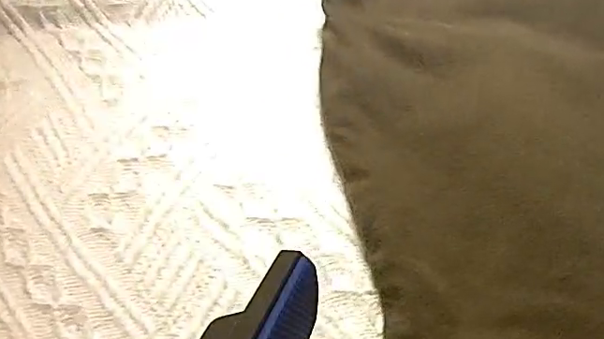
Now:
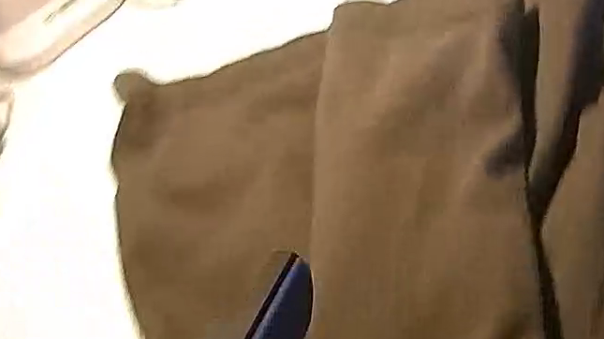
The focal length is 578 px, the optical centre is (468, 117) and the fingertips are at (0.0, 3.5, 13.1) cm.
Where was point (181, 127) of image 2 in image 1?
out of view
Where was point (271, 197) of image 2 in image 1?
[495, 83]
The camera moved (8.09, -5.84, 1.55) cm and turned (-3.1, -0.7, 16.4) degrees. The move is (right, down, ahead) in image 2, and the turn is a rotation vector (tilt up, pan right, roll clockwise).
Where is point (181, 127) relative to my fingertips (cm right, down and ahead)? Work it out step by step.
Same point in image 1: out of view, so can't triangulate
Depth by eye ≈ 22.8 cm
Right of the camera ≈ -12.5 cm
Down from the camera ≈ 0.4 cm
Offset = (right, down, depth) − fingertips = (-12.5, 0.4, 22.8) − (0.0, 3.5, 13.1) = (-12.5, -3.1, 9.7) cm
If I closed now, would that point be between the fingertips? no
